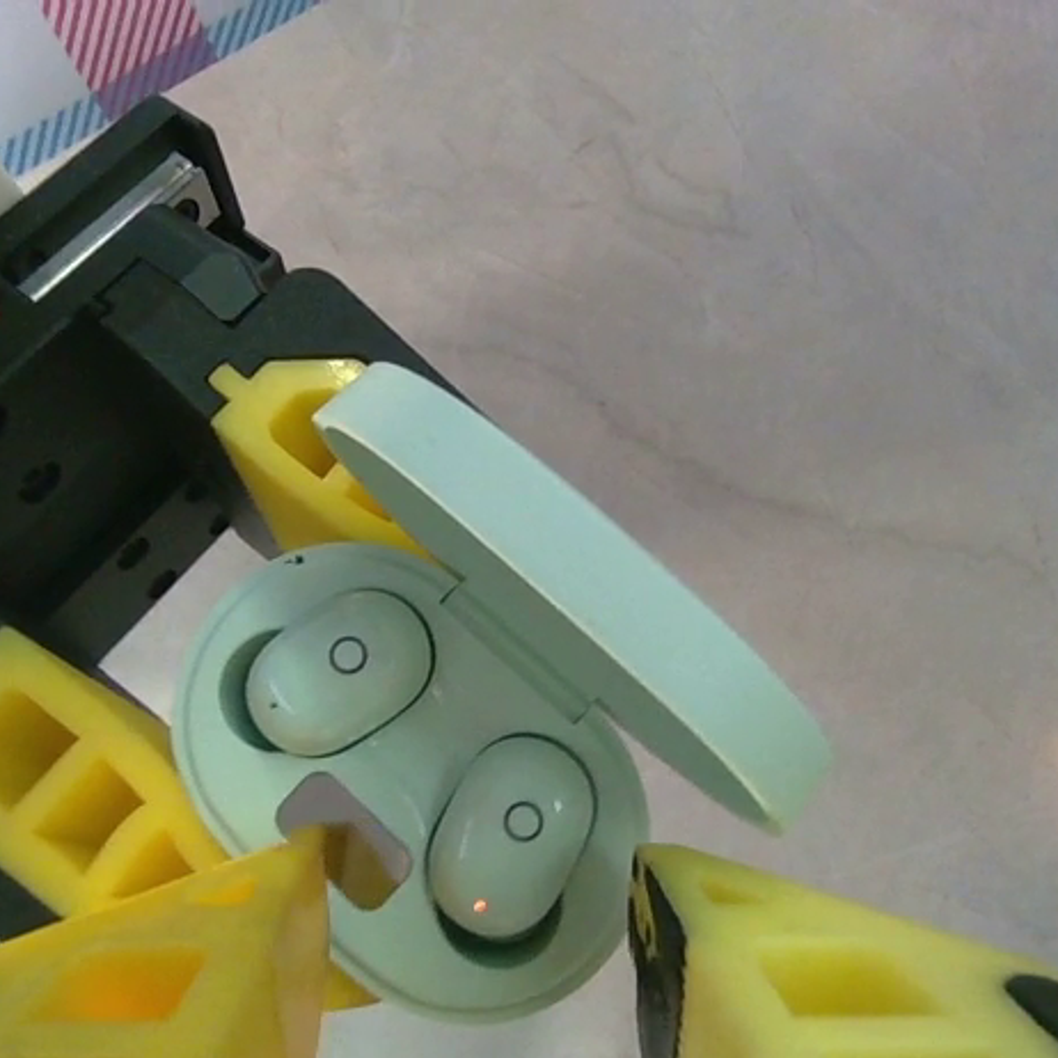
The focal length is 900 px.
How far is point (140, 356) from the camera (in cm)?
11.2
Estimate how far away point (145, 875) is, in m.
0.10
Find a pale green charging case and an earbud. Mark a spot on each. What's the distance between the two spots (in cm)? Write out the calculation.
Pale green charging case: at (569, 640), depth ≈ 7.8 cm
Earbud: at (340, 674), depth ≈ 9.9 cm
Gap in the image plane ≈ 2.3 cm
Depth gap = 9.9 - 7.8 = 2.1 cm
Straight-line distance = √(gap in the image plane² + depth gap²) = √(2.3² + 2.1²) = 3.1 cm
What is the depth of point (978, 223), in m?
0.41
